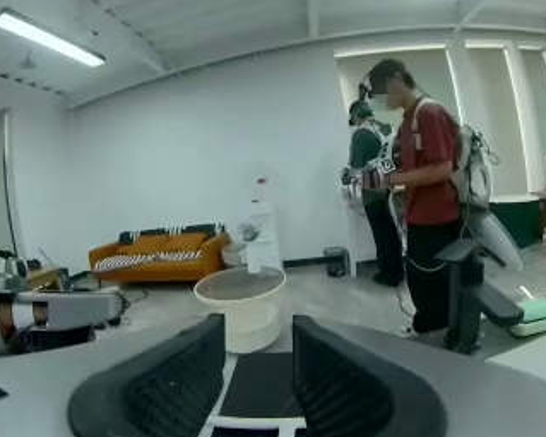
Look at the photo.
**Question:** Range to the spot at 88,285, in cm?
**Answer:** about 296.4 cm

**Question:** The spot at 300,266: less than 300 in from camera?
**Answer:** yes

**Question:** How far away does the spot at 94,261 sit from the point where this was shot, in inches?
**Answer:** about 110.6 in

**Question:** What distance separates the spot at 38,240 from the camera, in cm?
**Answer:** about 273.4 cm

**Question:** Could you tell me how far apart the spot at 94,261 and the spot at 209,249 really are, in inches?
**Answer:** about 60.5 in

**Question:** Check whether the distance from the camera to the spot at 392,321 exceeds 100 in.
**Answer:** no

